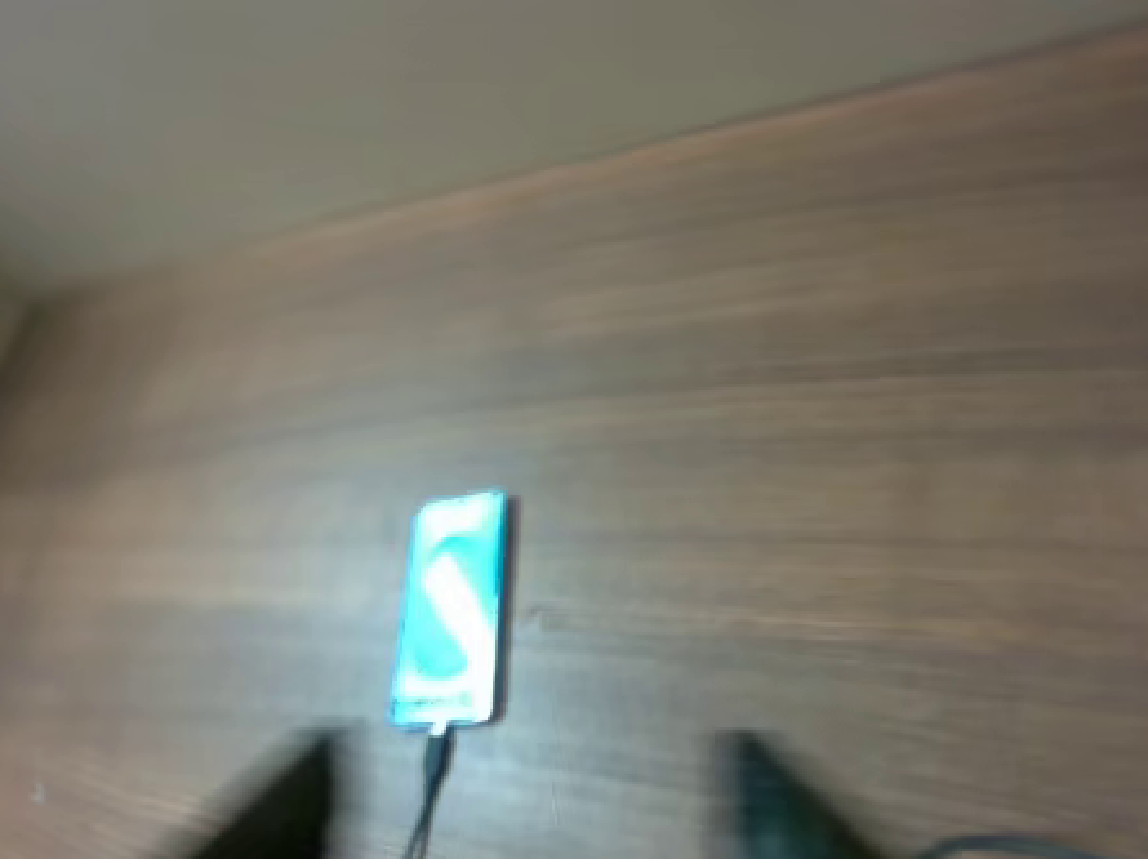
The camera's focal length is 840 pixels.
Question: What's the overall length of the phone at column 450, row 656?
Answer: 14.5 cm.

